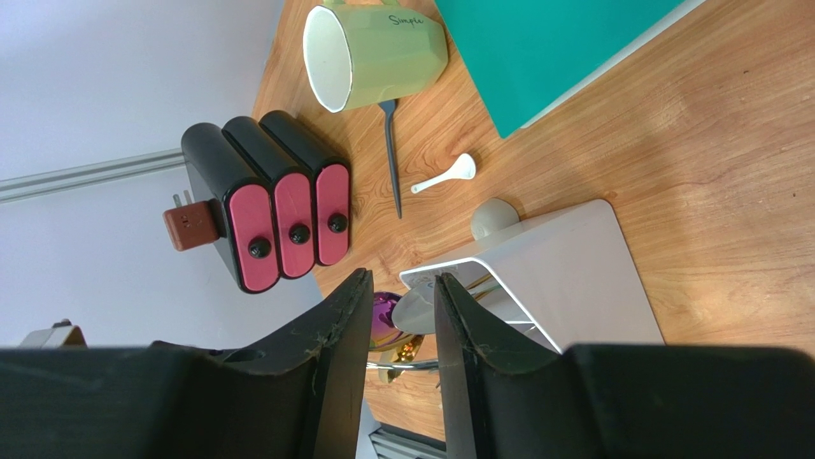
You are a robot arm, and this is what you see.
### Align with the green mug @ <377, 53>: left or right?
Left.

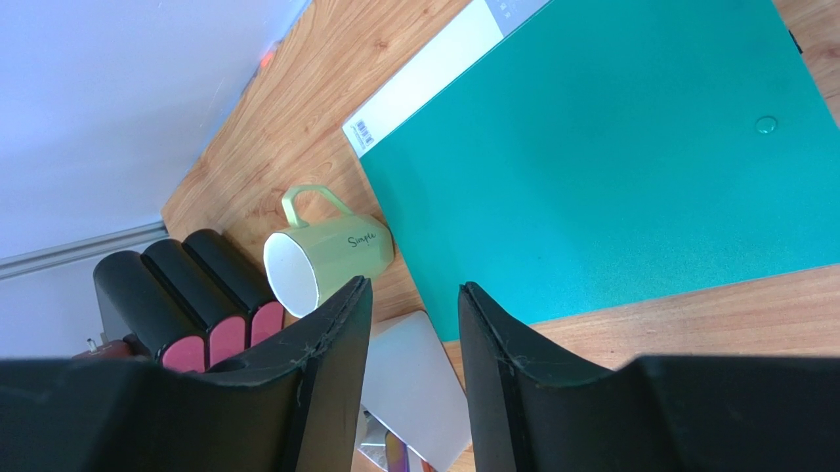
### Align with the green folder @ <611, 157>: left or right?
Right.

